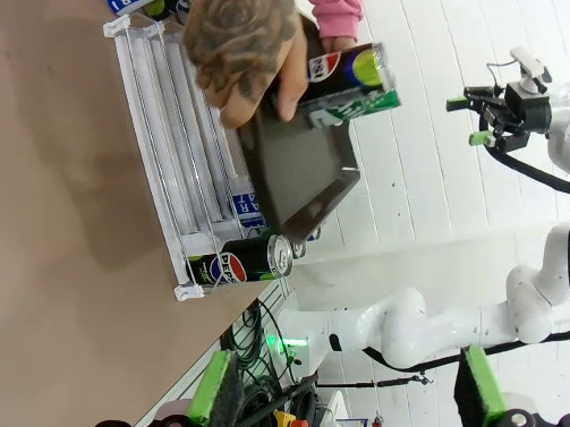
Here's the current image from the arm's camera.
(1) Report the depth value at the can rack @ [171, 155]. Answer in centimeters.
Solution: 54.6
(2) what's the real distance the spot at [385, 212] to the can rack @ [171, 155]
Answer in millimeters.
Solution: 1652
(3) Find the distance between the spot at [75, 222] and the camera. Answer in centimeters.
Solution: 39.2
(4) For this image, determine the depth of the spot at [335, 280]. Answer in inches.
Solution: 87.9
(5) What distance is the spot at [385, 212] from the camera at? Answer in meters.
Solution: 2.055
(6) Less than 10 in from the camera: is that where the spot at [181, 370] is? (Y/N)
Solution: N.
